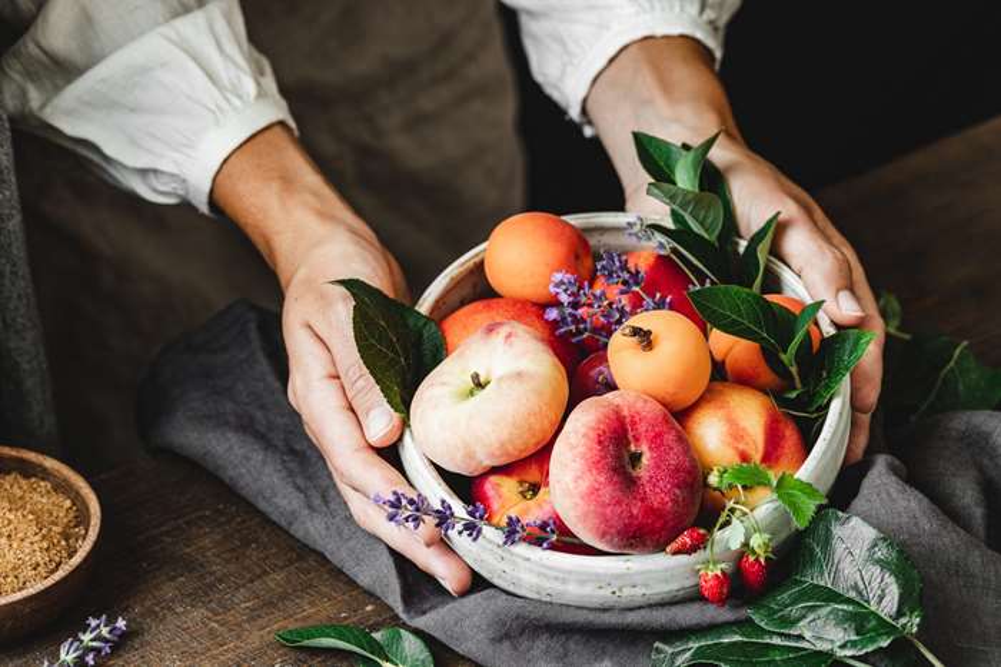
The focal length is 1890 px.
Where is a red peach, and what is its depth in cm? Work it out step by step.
Position in the image: (624, 474)
Endpoints: (594, 397), (655, 550)
Apparent span = sqrt((655 - 594)^2 + (550 - 397)^2) = 165 px
Real span ≈ 7.7 cm
Depth = focal length * real span / apparent span = 1890 * 7.7 / 165 = 88.2 cm
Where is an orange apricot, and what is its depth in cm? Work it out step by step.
Position in the image: (751, 354)
Endpoints: (727, 372), (804, 305)
Apparent span = sqrt((804 - 727)^2 + (372 - 305)^2) = 102 px
Real span ≈ 5.2 cm
Depth = focal length * real span / apparent span = 1890 * 5.2 / 102 = 96.4 cm
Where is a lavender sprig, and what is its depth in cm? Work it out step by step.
Position in the image: (465, 523)
Endpoints: (372, 500), (577, 541)
Apparent span = sqrt((577 - 372)^2 + (541 - 500)^2) = 209 px
Real span ≈ 10.0 cm
Depth = focal length * real span / apparent span = 1890 * 10.0 / 209 = 90.4 cm
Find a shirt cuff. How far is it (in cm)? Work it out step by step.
Position in the image: (627, 39)
Endpoints: (565, 89), (698, 17)
Apparent span = sqrt((698 - 565)^2 + (89 - 17)^2) = 151 px
Real span ≈ 9.7 cm
Depth = focal length * real span / apparent span = 1890 * 9.7 / 151 = 121.4 cm
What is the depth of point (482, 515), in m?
0.900
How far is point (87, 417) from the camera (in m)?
1.443
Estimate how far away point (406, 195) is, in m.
1.527
